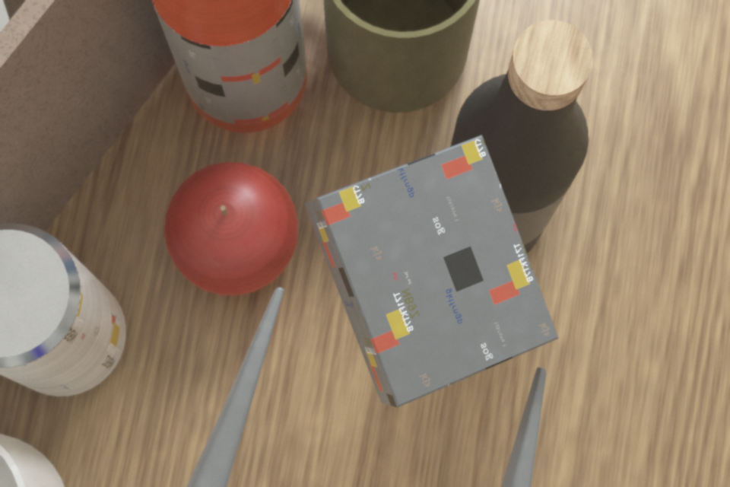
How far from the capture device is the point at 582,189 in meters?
0.70

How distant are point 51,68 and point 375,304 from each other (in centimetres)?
21.6

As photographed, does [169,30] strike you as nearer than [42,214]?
Yes

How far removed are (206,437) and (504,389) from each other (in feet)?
0.53

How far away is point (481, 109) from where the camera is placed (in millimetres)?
535

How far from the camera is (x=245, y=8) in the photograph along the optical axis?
556 millimetres

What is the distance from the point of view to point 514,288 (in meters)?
0.47

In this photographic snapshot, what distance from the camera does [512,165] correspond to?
1.750ft

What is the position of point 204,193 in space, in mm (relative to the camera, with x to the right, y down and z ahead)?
(-81, -25, 631)

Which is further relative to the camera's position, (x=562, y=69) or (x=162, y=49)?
(x=162, y=49)

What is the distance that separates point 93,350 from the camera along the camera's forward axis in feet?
2.01

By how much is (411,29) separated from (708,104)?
17.3 cm

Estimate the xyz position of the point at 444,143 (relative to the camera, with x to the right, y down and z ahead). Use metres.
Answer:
(0.045, -0.056, 0.703)

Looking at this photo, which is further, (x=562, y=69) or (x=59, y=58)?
(x=59, y=58)

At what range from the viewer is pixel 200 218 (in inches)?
24.72

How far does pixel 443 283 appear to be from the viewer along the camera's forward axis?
1.520ft

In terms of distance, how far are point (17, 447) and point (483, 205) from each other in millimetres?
283
